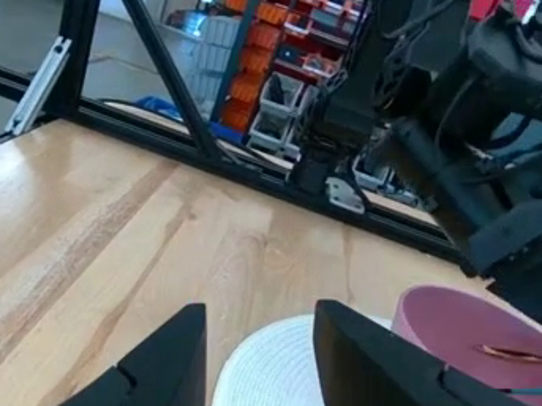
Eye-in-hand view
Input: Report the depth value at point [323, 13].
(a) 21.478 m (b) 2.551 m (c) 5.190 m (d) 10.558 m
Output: b
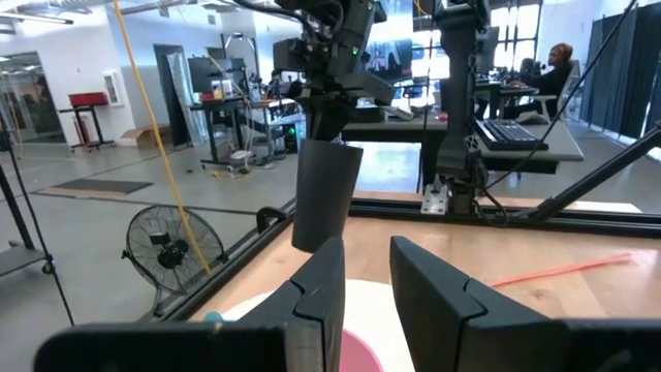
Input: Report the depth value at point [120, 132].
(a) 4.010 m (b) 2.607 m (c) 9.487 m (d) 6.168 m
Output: d
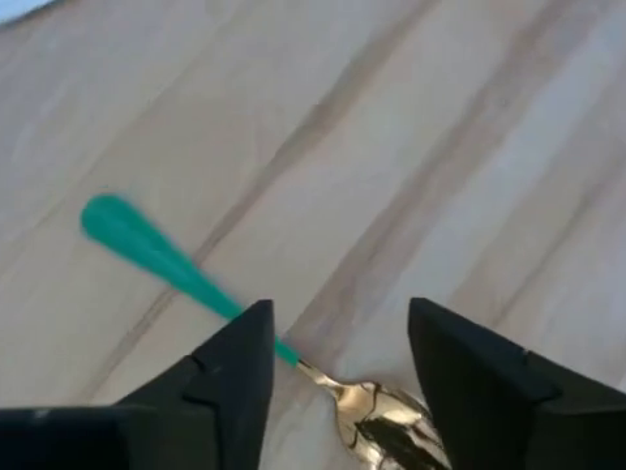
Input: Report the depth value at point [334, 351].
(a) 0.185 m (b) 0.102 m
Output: a
